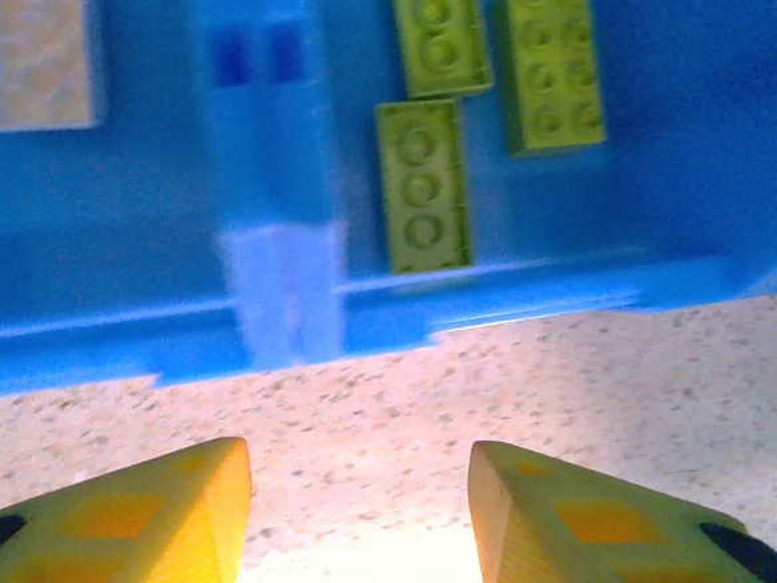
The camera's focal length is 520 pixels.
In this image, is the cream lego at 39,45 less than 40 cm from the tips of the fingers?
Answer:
yep
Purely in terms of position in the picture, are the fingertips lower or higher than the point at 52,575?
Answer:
higher
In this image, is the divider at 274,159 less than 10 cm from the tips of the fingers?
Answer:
yep
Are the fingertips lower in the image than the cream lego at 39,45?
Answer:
yep
